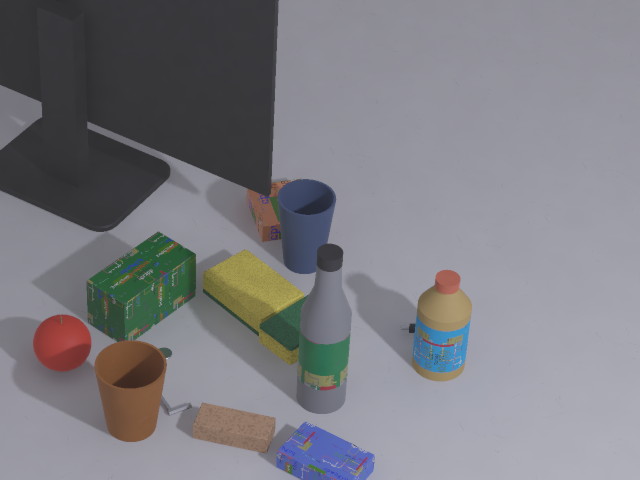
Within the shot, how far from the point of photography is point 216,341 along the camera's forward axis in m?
2.603

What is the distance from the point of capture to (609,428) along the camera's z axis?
8.263 ft

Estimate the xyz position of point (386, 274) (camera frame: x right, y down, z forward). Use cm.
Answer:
(8.6, 4.5, 271.4)

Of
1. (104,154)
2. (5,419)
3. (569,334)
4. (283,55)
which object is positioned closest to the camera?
(5,419)

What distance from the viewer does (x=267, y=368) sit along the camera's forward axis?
2.570 metres

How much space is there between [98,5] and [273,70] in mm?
257

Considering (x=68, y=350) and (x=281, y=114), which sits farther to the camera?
(x=281, y=114)

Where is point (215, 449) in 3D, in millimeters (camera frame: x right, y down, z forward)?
(-123, 246, 2462)

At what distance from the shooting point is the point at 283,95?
9.842ft

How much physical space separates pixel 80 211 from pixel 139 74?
22.2 cm

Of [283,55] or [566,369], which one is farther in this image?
[283,55]

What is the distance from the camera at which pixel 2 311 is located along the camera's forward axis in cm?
262.7

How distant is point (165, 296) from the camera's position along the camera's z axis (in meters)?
2.607

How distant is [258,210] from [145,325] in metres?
0.254

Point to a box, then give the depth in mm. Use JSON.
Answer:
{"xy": [323, 456], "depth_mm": 2422}

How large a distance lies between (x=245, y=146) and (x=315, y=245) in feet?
0.519

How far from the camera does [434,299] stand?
2506 millimetres

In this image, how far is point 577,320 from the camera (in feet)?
8.738
